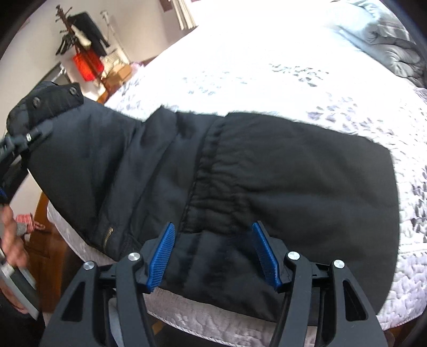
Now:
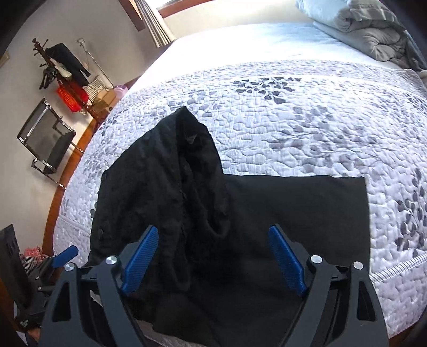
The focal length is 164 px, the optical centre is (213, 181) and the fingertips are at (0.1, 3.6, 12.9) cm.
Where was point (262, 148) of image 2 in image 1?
[299, 116]
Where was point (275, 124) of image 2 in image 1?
[309, 101]
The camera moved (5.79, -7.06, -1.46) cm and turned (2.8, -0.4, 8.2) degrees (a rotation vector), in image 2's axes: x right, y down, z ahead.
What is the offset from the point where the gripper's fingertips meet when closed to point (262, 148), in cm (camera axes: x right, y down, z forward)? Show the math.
In image 1: (299, 116)
Lens distortion: too large to triangulate
Estimated depth ≈ 27.3 cm
Right of the camera ≈ 8.6 cm
Down from the camera ≈ -5.8 cm
Offset = (right, down, depth) − fingertips = (8.6, -5.8, 27.3) − (0.1, 3.6, 12.9) = (8.5, -9.4, 14.4) cm
Would the fingertips close on that exact spot? no
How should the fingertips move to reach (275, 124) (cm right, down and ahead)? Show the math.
In image 1: (309, 101)
Lens distortion: too large to triangulate
Estimated depth ≈ 28.9 cm
Right of the camera ≈ 12.1 cm
Down from the camera ≈ -11.0 cm
Offset = (right, down, depth) − fingertips = (12.1, -11.0, 28.9) − (0.1, 3.6, 12.9) = (12.0, -14.6, 16.0) cm
Would the fingertips close on that exact spot? no
